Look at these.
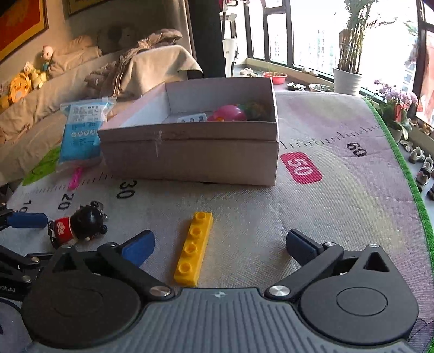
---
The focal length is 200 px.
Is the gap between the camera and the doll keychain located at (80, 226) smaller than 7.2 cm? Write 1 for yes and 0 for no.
0

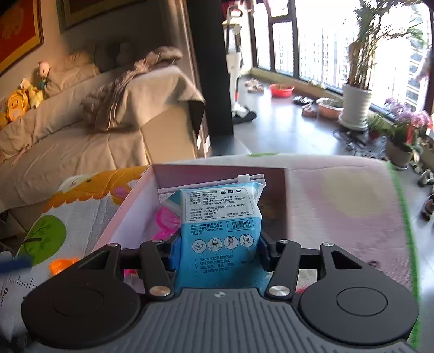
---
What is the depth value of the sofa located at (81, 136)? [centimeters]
It's 84.7 cm away.

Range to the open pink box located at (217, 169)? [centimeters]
26.7 cm or so.

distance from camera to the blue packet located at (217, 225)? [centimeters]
It's about 10.8 cm away.

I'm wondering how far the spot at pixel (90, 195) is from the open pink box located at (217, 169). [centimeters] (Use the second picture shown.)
Straight line: 27.4 cm.

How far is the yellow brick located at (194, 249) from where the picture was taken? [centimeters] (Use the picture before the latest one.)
About 14.3 cm.

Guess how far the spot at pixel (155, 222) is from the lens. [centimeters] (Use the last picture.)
I'd estimate 27.8 cm.

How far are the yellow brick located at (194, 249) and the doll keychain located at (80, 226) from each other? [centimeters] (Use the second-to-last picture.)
I get 10.8 cm.

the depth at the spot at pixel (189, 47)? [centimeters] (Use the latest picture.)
90.1 cm or so.

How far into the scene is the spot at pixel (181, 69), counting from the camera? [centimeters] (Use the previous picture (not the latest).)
Maybe 78.7 cm.

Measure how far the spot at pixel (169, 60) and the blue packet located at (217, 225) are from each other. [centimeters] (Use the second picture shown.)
I get 101.8 cm.

